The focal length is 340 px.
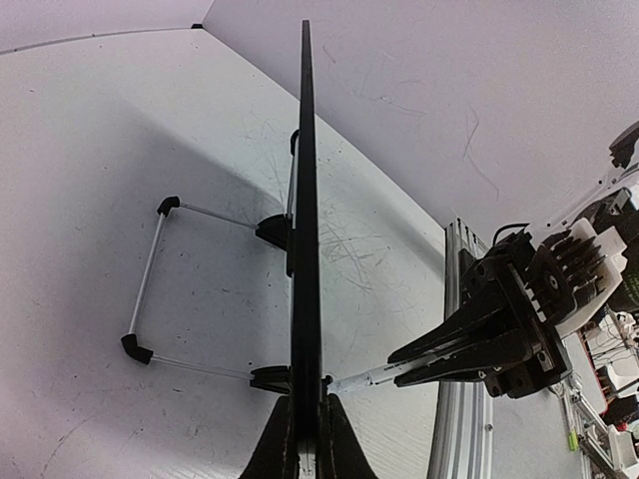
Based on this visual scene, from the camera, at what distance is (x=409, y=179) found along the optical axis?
700 mm

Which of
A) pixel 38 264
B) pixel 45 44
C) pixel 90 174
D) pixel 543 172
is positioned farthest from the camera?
pixel 543 172

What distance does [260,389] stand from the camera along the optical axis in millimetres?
250

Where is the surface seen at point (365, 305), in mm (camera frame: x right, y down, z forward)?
(65, 85, 390)

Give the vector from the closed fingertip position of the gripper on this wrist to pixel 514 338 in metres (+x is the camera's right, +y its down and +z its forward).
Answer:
(0.120, 0.010, 0.076)

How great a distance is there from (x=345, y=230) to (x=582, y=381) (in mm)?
999

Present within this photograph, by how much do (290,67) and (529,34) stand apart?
1.642 feet

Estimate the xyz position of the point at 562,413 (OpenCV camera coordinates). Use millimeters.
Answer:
(562, 403, 539)

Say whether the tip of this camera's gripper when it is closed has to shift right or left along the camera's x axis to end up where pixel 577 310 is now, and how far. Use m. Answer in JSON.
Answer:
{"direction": "right", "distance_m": 0.119}

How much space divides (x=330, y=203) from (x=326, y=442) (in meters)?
0.43

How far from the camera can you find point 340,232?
45.5cm

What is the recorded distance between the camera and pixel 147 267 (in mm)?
257

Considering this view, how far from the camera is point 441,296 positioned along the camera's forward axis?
0.51 metres

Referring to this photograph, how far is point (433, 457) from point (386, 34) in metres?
0.69

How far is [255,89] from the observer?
23.01 inches

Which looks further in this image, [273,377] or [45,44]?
[45,44]

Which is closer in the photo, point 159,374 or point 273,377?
point 159,374

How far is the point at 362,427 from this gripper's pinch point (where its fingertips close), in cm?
23.1

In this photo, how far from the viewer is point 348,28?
0.60m

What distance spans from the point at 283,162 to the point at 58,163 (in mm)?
301

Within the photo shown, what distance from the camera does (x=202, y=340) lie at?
0.817ft

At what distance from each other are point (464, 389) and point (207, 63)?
66.4 cm

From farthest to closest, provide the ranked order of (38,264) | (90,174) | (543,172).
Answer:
(543,172)
(90,174)
(38,264)

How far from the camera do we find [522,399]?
0.47 m

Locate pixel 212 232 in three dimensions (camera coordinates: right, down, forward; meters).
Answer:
(-0.097, -0.001, 0.324)

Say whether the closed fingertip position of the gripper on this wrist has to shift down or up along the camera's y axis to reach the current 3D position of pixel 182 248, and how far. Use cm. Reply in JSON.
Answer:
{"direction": "up", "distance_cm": 3.8}
